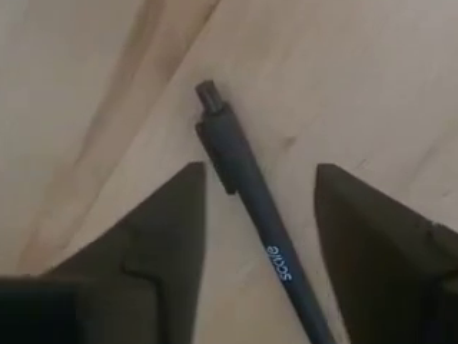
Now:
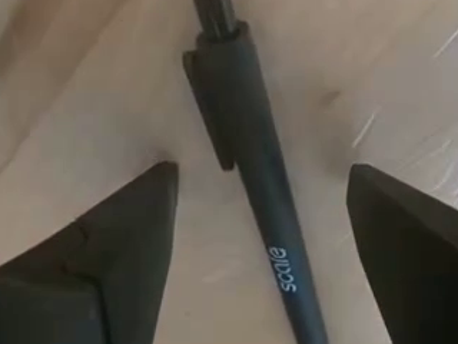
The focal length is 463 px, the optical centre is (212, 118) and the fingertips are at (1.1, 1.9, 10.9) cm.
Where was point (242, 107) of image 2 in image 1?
[234, 152]
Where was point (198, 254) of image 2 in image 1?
[219, 254]
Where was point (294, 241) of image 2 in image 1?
[283, 241]
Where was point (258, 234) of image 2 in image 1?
[257, 237]
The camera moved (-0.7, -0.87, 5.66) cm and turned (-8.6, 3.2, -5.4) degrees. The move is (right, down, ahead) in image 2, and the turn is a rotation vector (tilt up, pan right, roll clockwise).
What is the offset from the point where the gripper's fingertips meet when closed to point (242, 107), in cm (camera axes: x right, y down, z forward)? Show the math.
Match in image 1: (234, 152)
Lens distortion: small
Without the rotation = (234, 152) rotated by (8.6, -3.2, 5.4) degrees = (208, 83)
Disparity in x = 208 − 242 = -34 px
Pixels from centre = 208 − 212 = -4 px
Depth = (focal length × move right − pixels from centre × move ahead) / disparity = (463 × (-0.7) − (-4) × 5.66) / (-34) = (-324.1 − (-22.64)) / (-34) = -301.46 / (-34) = 8.9 cm
Right of the camera = (x − centre x) × depth / focal length = (242 − 212) × 8.9 / 463 = 0.6 cm
Down from the camera = (y − centre y) × depth / focal length = (107 − 118) × 8.9 / 463 = -0.2 cm
Offset = (right, down, depth) − fingertips = (0.6, -0.2, 8.9) − (1.1, 1.9, 10.9) = (-0.5, -2.1, -2.0) cm
If I closed now, would that point be between the fingertips? no
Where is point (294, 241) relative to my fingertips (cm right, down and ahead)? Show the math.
Match in image 1: (283, 241)
Lens distortion: small
Without the rotation = (283, 241) rotated by (8.6, -3.2, 5.4) degrees = (247, 173)
Disparity in y = 173 − 241 = -68 px
Pixels from centre = 173 − 118 = 55 px
Depth = (focal length × move down − pixels from centre × move ahead) / disparity = (463 × (-0.87) − 55 × 5.66) / (-68) = (-402.81 − 311.3) / (-68) = -714.11 / (-68) = 10.5 cm
Right of the camera = (x − centre x) × depth / focal length = (294 − 212) × 10.5 / 463 = 1.9 cm
Down from the camera = (y − centre y) × depth / focal length = (241 − 118) × 10.5 / 463 = 2.8 cm
Offset = (right, down, depth) − fingertips = (1.9, 2.8, 10.5) − (1.1, 1.9, 10.9) = (0.8, 0.9, -0.4) cm
If I closed now, would that point be between the fingertips? yes
